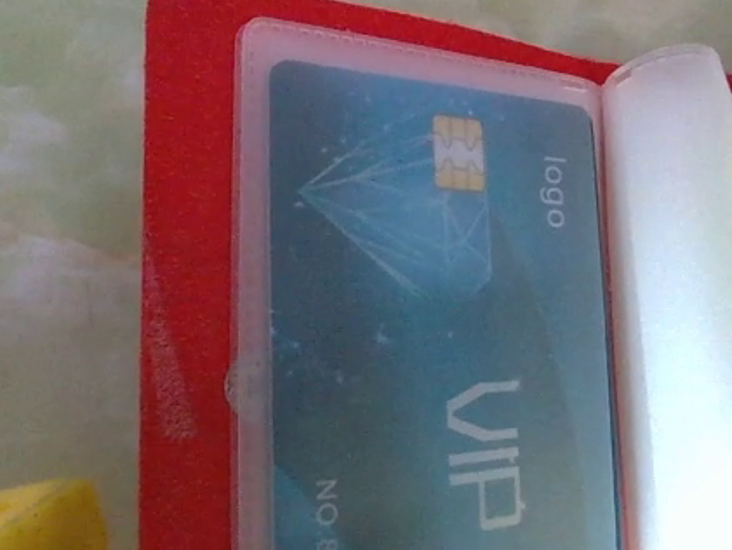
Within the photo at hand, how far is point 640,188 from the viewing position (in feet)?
0.351

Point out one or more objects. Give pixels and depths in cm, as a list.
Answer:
- pocketed teal credit card [432, 366]: 9.6 cm

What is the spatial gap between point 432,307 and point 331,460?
25 millimetres

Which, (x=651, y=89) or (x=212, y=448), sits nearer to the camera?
(x=212, y=448)

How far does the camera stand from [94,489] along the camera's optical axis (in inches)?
3.90

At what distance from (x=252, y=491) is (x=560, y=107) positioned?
7.4 cm

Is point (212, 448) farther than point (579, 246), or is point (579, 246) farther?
point (579, 246)

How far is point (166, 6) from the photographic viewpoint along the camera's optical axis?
0.301 feet

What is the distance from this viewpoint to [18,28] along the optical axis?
4.26 inches

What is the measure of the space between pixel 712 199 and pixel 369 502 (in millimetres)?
70

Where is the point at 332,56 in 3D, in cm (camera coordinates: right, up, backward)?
(-0.5, 3.1, -9.7)

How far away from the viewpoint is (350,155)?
9.6 centimetres

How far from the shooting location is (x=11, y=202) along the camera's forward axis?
0.105 m

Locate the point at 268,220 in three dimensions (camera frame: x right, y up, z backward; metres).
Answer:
(-0.013, 0.007, -0.091)

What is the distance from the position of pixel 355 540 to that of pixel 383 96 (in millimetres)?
61

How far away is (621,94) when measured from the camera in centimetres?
11.1

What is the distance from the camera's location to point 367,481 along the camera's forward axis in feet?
0.300
